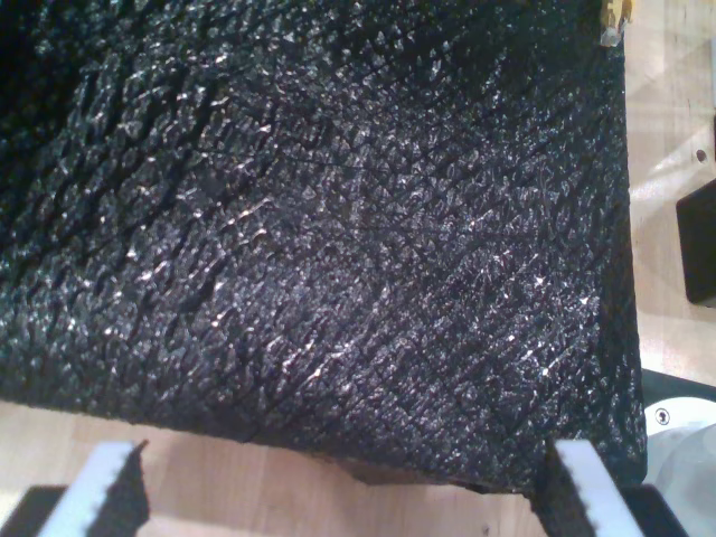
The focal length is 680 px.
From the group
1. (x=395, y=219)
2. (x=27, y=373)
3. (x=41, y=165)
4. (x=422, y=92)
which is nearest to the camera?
(x=27, y=373)

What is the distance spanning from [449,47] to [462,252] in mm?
105

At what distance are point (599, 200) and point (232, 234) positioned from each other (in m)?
0.17

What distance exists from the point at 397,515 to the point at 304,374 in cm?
12.8

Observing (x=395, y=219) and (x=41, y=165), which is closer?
(x=41, y=165)

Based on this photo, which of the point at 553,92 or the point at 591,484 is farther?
the point at 553,92

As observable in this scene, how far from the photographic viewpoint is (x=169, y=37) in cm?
27.0

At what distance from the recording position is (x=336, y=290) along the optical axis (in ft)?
0.80

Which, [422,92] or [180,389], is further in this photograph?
[422,92]

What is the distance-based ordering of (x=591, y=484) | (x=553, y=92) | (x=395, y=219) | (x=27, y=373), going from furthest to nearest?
(x=553, y=92), (x=395, y=219), (x=27, y=373), (x=591, y=484)

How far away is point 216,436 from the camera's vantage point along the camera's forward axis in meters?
0.23

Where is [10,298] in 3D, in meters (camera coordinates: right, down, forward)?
(-0.110, 0.008, 0.218)

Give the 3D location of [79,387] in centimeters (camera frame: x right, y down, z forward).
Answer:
(-8.8, 3.6, 21.7)

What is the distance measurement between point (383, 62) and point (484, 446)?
0.543ft

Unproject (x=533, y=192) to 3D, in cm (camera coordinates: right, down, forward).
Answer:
(7.4, -3.4, 29.2)

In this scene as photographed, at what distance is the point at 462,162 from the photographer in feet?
0.94

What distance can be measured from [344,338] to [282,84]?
0.11 m

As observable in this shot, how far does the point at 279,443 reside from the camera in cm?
23.2

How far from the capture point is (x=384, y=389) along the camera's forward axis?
237 mm

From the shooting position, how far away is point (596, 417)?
0.26m

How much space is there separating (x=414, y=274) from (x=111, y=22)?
0.15 meters

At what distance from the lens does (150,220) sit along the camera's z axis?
23.7 cm

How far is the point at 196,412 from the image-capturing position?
0.739 feet
